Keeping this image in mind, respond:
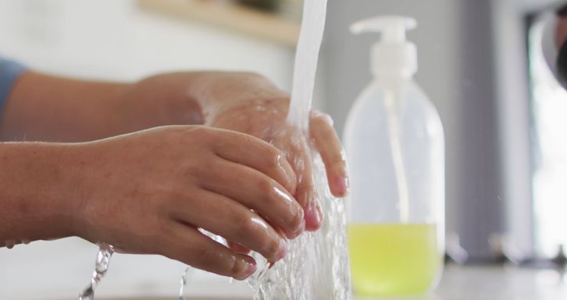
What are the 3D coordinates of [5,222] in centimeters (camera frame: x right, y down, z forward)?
(-16, 4, 43)

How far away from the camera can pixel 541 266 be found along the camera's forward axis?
116 cm

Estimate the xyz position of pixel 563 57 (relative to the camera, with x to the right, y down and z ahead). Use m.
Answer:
(0.23, -0.08, 0.62)

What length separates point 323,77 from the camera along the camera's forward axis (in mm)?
3802

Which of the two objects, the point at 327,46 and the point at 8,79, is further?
the point at 327,46

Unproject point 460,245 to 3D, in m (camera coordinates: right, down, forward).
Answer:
(0.75, 0.40, 3.19)

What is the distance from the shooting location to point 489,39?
3.20 meters

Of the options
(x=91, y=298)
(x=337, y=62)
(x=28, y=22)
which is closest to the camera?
(x=91, y=298)

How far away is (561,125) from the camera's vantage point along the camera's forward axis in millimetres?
3180

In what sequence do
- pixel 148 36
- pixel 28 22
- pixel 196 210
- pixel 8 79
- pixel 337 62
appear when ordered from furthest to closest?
pixel 337 62 → pixel 148 36 → pixel 28 22 → pixel 8 79 → pixel 196 210

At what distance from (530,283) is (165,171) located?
1.87 ft

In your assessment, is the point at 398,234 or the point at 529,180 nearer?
the point at 398,234

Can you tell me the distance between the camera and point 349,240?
2.49ft

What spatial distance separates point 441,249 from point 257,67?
106 inches

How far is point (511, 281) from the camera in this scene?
874 millimetres

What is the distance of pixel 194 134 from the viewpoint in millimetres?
417

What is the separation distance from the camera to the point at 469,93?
317cm

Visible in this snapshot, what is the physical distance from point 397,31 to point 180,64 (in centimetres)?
230

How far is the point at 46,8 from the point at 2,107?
116 cm

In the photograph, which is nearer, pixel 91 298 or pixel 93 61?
pixel 91 298

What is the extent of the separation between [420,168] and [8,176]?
1.70 ft

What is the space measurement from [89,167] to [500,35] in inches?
118

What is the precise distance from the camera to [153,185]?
40cm
